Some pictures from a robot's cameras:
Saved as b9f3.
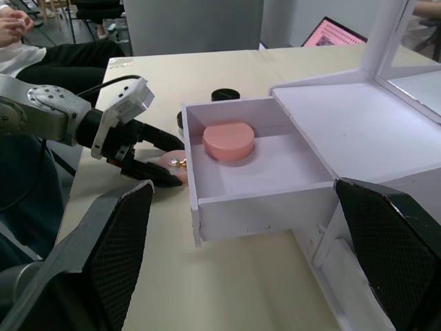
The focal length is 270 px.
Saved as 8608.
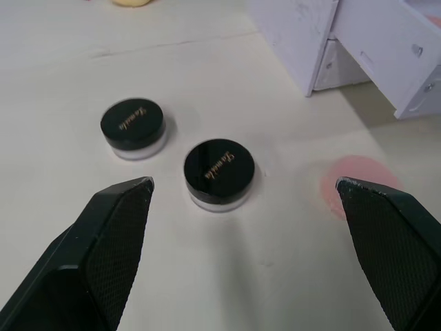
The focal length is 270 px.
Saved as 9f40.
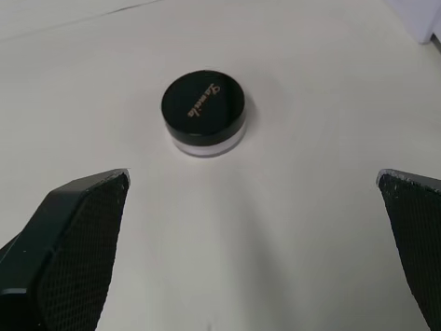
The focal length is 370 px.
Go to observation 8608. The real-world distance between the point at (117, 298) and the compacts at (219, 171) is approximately 146 mm.
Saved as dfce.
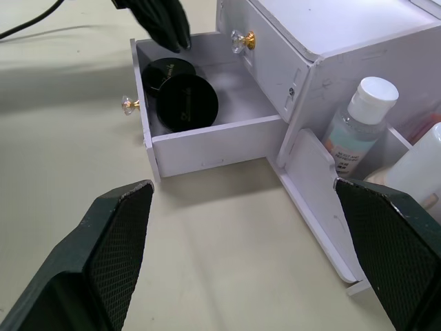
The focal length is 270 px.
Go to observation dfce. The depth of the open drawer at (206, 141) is 207 mm.
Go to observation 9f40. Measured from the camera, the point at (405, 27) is 285 mm away.
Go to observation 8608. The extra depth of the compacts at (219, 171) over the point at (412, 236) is 147 mm.
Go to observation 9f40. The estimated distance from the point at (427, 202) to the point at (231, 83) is 179 mm.
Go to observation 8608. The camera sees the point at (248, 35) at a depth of 367 mm.
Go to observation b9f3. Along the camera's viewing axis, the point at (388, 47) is 300 mm out.
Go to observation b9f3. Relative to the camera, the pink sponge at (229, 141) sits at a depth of 271 mm.
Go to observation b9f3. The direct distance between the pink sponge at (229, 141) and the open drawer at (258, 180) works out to 52 mm.
